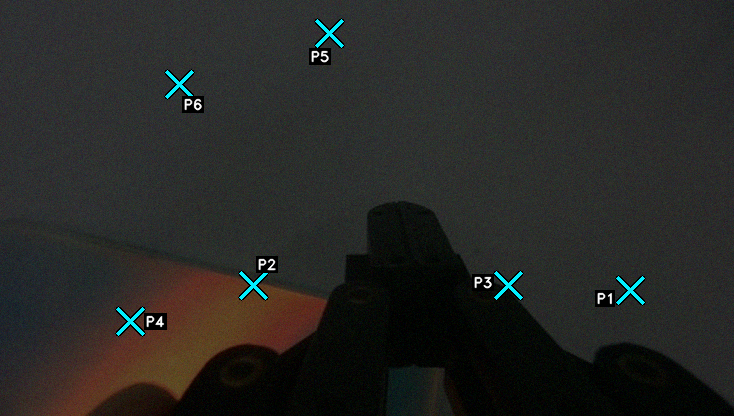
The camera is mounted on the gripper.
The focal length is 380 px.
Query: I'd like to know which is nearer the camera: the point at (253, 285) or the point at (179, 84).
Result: the point at (253, 285)
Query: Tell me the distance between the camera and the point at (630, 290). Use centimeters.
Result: 12.4 cm
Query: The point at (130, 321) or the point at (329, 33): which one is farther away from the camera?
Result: the point at (329, 33)
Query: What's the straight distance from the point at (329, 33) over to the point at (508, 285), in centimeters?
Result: 12.7 cm
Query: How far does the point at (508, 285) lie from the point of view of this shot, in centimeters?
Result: 12.3 cm
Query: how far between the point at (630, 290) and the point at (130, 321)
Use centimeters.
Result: 16.0 cm
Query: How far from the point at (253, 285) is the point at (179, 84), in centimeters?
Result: 9.0 cm
